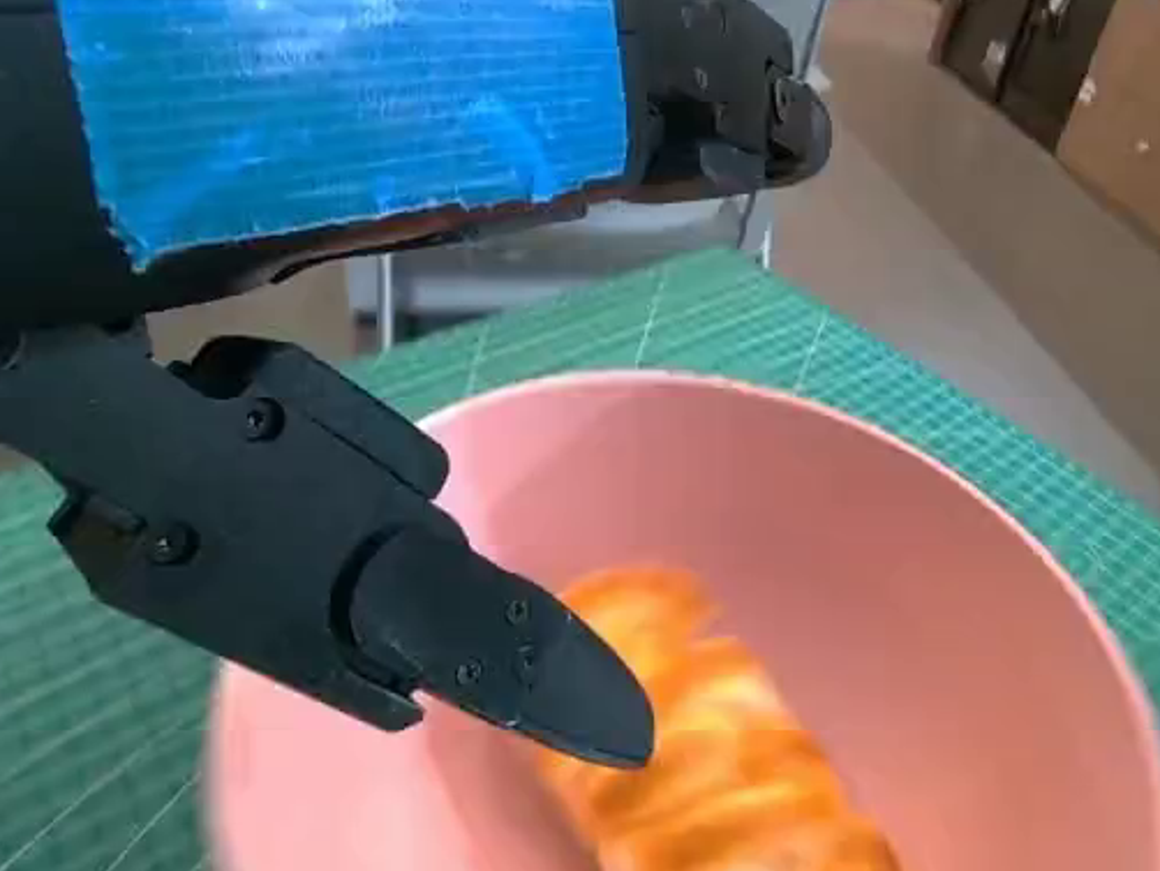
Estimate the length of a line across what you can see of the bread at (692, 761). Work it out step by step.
Real span ≈ 5.9 cm
Edge pixels: (582, 838), (781, 699)
Apparent span = √((781 − 582)² + (838 − 699)²) = 243 px
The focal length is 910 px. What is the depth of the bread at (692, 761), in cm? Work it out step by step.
Distance from the camera = focal length × real span / apparent span = 910 × 5.9 / 243 = 22.1 cm
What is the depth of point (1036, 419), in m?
1.59
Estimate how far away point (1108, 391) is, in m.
1.68
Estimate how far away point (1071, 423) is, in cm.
158.9
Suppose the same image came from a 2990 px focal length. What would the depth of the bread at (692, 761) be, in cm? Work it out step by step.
Distance from the camera = focal length × real span / apparent span = 2990 × 5.9 / 243 = 72.6 cm
